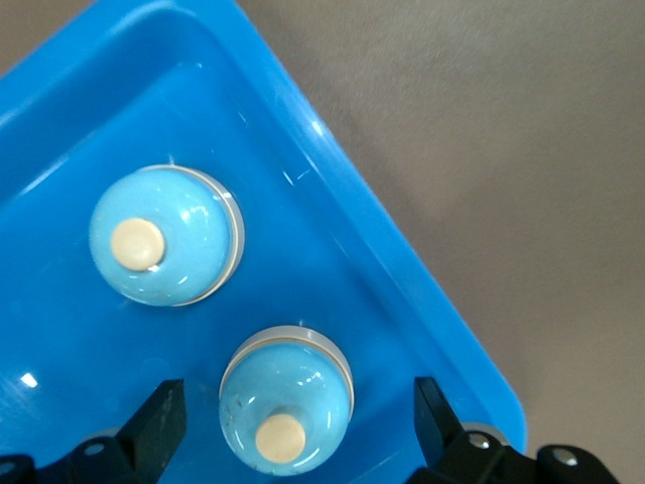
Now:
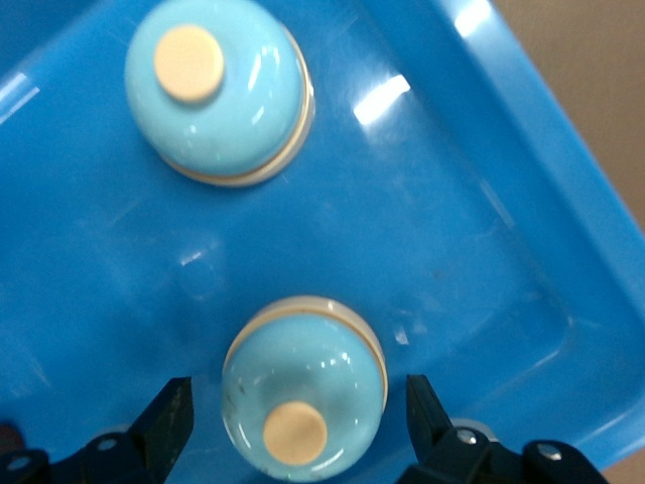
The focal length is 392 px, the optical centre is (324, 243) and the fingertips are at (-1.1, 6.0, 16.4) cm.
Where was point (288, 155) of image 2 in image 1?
[231, 271]
